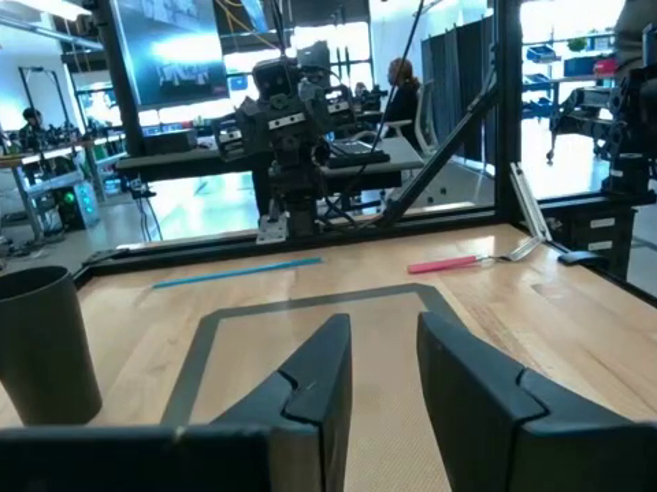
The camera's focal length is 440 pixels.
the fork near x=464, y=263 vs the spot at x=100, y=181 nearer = fork near x=464, y=263
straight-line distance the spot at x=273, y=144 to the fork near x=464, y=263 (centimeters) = 31.2
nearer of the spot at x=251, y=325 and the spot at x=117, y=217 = spot at x=251, y=325
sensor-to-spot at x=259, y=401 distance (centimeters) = 6.4
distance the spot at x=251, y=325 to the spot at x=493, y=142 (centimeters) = 51.3
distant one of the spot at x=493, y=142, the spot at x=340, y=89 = spot at x=493, y=142
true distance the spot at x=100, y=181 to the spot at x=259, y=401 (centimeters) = 576.3
